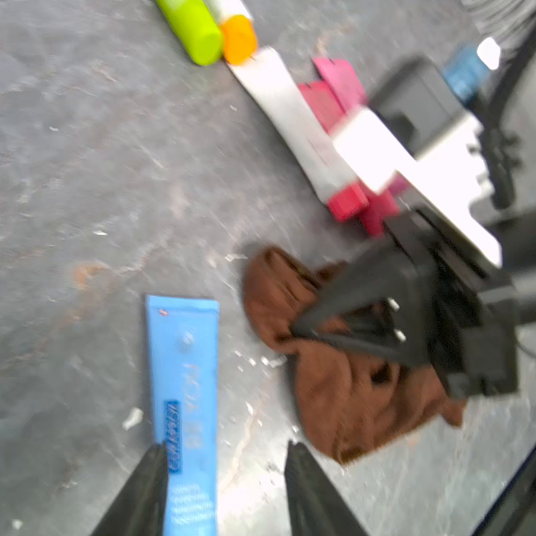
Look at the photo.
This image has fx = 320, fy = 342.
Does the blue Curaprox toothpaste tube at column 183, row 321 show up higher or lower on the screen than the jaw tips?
In the image, the blue Curaprox toothpaste tube at column 183, row 321 appears higher than the jaw tips.
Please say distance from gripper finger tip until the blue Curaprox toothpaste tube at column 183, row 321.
About 102 mm straight-line.
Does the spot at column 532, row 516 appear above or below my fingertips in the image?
In the image, the spot at column 532, row 516 is below the fingertips.
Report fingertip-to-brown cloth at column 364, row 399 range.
Approximately 140 mm.
